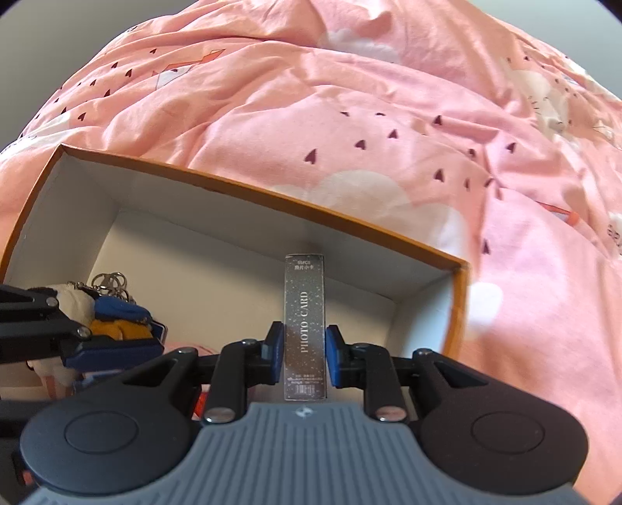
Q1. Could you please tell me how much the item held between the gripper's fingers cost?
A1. Sorry, the photo can't show its price.

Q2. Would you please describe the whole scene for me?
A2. The view looks past a gripper with dark jaws, which has a narrow, dark speckled box between its fingertips. Behind it is an open box with a white interior and an orange-brown rim, with some metal rings and colourful items at its left side. Rumpled pink fabric with small dark hearts and white shapes fills much of the background, with a plain grey surface beyond it.

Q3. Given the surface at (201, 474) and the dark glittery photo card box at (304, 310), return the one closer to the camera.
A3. the surface at (201, 474)

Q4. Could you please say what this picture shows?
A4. A black and grey gripper holds a slim, dark, speckled box labelled "PHOTO CARD" over an open box with a white interior, set against pink patterned bedding.

